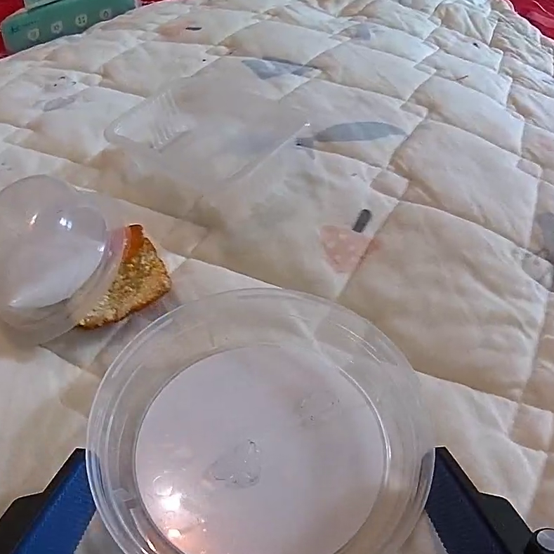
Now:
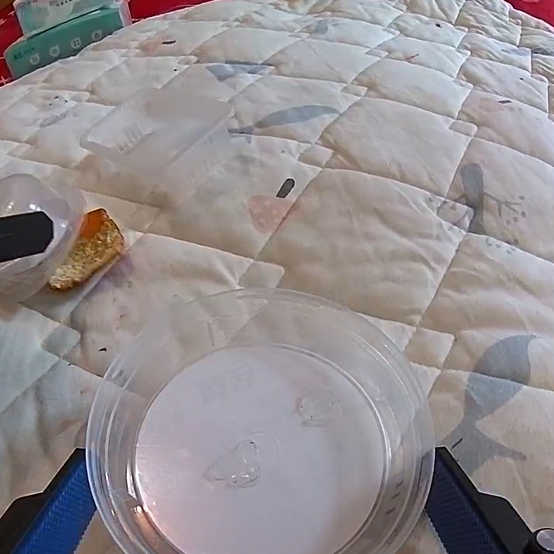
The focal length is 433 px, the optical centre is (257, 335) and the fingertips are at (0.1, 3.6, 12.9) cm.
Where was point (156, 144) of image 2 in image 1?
[194, 146]
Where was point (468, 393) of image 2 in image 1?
out of view
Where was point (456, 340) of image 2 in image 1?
out of view
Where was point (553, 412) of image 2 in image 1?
out of view
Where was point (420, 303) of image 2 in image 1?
[521, 376]
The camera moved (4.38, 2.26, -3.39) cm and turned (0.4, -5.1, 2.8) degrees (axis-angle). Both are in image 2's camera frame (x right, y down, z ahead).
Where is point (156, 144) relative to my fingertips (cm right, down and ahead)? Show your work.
Same point in image 1: (194, 146)
Lens distortion: too large to triangulate
Depth ~ 24.5 cm
Right of the camera ~ -6.3 cm
Down from the camera ~ -11.9 cm
From the fingertips = (right, down, depth) - fingertips = (-6.3, -11.9, 24.5) - (0.1, 3.6, 12.9) = (-6.4, -15.5, 11.6) cm
Between the fingers? no
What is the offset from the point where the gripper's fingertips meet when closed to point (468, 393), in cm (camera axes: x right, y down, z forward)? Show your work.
Same point in image 1: out of view, so can't triangulate
Depth ~ 12.8 cm
Right of the camera ~ 6.9 cm
Down from the camera ~ 1.9 cm
From the fingertips = (right, down, depth) - fingertips = (6.9, 1.9, 12.8) - (0.1, 3.6, 12.9) = (6.8, -1.7, -0.1) cm
Between the fingers? no
